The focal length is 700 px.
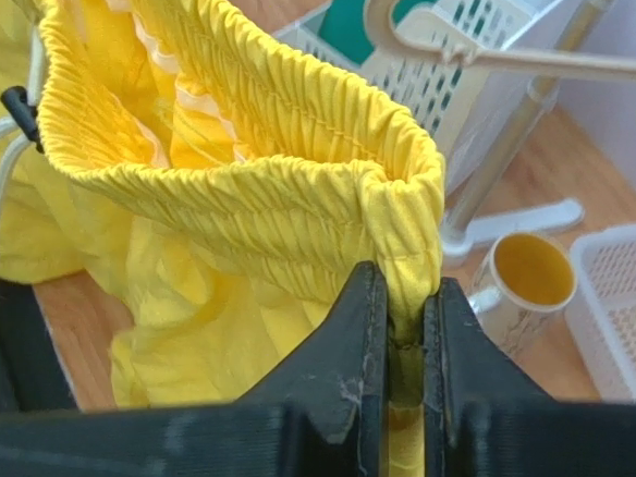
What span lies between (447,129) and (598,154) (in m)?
0.382

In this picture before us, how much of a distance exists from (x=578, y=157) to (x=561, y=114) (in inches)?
3.06

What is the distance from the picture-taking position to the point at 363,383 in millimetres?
86

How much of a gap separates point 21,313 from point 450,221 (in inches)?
16.36

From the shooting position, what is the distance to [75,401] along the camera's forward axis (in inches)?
24.71

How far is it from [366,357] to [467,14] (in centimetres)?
60.8

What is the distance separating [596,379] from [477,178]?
247 millimetres

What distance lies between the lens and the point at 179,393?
0.855ft

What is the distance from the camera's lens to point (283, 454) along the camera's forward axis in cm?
3.7

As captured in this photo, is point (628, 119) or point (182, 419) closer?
point (182, 419)

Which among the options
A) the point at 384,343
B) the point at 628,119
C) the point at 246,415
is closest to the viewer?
the point at 246,415

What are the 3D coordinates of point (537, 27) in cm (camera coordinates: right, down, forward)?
(19.9, -19.1, 60.6)

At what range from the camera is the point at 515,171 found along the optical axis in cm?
86.9

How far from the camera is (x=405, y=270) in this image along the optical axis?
0.421 feet

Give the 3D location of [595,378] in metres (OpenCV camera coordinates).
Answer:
(0.289, 0.146, 0.704)

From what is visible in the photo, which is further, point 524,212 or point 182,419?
point 524,212

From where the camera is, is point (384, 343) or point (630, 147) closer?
point (384, 343)

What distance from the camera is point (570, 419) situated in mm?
33

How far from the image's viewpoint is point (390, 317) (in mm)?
113

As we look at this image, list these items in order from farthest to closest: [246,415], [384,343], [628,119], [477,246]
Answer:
[628,119], [477,246], [384,343], [246,415]

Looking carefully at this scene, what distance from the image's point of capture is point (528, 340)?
66.6cm

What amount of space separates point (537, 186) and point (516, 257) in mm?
224

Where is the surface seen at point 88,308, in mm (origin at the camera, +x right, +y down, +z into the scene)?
(-204, 63, 675)
